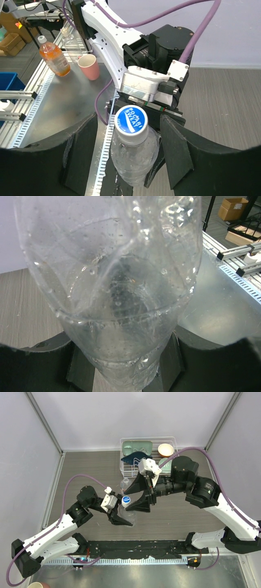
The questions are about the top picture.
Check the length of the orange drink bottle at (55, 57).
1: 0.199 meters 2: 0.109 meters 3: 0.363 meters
1
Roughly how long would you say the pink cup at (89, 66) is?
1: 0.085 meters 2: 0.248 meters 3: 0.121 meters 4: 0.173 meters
3
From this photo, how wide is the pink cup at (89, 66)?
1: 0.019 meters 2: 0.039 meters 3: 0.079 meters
3
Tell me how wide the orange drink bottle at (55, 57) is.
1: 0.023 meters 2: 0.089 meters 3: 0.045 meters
2
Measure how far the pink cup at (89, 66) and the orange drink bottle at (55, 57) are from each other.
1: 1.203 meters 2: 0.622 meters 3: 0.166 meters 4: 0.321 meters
3
